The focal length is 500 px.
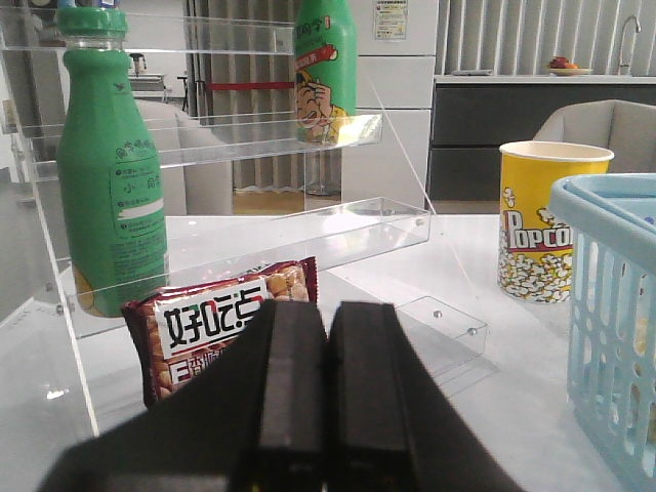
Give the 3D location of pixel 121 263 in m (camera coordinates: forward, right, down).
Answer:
(0.346, -0.142, 0.028)

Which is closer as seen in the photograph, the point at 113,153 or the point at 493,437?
the point at 113,153

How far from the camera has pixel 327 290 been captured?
63.7 centimetres

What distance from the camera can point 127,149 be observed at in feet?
1.09

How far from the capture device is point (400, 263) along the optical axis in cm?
71.8

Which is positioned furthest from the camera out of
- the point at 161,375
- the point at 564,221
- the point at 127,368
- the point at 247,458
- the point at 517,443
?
the point at 127,368

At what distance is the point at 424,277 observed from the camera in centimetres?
67.5

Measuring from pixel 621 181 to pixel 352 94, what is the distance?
26.0 centimetres

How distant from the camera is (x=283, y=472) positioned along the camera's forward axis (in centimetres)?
7.1

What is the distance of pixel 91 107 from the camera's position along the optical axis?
32.4 cm

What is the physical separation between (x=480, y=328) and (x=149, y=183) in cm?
36.8

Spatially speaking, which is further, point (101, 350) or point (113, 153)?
point (101, 350)

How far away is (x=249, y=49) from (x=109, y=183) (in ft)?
0.91

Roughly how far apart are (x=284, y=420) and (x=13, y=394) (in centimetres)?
46.4

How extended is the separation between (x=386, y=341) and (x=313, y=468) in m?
0.03

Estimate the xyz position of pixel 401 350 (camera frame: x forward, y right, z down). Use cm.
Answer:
(9.4, 1.4, 2.4)

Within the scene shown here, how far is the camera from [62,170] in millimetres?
334

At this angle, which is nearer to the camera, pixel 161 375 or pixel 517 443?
pixel 161 375

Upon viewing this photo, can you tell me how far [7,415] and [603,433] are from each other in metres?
0.46

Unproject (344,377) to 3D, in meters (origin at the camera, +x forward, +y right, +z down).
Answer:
(0.083, 0.003, 0.026)

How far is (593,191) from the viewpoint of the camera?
0.40 m

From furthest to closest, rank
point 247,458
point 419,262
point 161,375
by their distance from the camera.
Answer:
point 419,262, point 161,375, point 247,458

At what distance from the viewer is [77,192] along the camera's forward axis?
331mm
